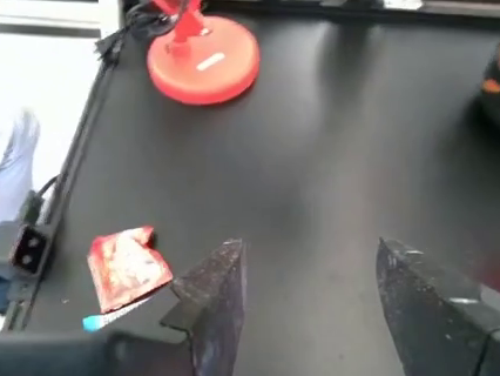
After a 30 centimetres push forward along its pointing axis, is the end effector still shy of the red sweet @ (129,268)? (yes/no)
no
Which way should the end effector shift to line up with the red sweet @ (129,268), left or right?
left
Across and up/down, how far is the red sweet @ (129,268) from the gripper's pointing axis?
left: 15.5 centimetres, down: 14.6 centimetres
